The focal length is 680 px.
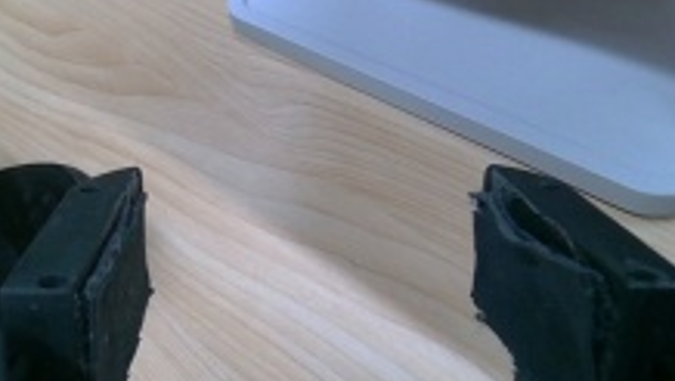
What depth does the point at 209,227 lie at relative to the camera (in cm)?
28.1

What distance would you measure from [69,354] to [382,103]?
0.26m

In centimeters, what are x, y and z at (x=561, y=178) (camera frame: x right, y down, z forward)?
(8.5, -0.5, 27.2)

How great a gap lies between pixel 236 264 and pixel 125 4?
20.1cm

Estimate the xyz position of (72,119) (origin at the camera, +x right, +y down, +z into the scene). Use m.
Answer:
(-0.136, -0.037, 0.332)

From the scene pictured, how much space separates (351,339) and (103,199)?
0.17 meters

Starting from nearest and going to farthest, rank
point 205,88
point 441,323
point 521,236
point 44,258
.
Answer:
1. point 44,258
2. point 521,236
3. point 441,323
4. point 205,88

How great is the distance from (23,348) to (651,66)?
0.925 feet

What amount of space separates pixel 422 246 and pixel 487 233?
0.545 ft

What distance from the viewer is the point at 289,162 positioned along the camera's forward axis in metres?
0.30

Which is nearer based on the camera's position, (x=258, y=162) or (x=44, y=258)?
(x=44, y=258)

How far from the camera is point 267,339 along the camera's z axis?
0.25 meters

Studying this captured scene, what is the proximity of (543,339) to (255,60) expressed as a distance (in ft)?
0.90

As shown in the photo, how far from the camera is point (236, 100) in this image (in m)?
0.32

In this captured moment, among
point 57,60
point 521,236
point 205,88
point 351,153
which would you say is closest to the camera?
point 521,236

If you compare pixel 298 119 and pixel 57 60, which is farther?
pixel 57 60

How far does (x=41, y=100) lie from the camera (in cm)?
34.4

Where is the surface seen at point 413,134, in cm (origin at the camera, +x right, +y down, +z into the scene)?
(3.2, -2.4, 29.8)

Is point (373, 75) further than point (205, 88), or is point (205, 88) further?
point (205, 88)

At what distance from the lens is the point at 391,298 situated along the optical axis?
0.25m

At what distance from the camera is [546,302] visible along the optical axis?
8.6 cm

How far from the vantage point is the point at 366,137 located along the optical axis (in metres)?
0.30

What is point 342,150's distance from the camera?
0.978 feet
